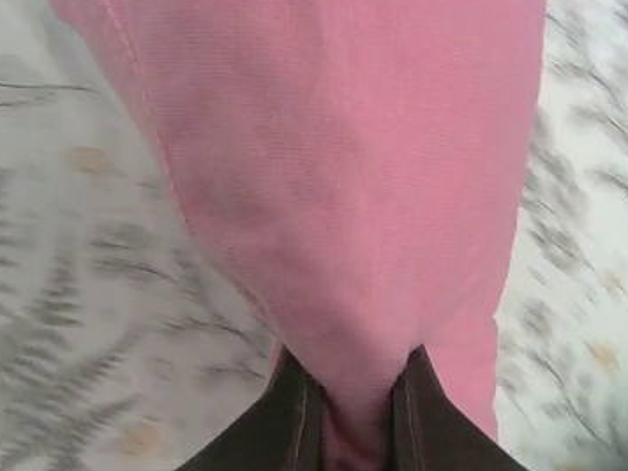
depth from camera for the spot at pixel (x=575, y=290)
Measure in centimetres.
From where the picture was taken, the spot at pixel (x=575, y=290) is about 32.9 centimetres away.
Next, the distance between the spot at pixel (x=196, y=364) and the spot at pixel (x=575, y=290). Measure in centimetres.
The spot at pixel (x=196, y=364) and the spot at pixel (x=575, y=290) are 18.4 centimetres apart.
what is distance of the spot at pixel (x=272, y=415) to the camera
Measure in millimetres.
The spot at pixel (x=272, y=415) sits 100 millimetres from the camera.
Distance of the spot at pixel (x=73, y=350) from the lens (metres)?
The spot at pixel (x=73, y=350) appears at a camera distance of 0.261 metres.
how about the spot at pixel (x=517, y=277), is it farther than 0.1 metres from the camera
Yes
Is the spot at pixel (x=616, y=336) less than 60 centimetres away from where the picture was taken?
Yes
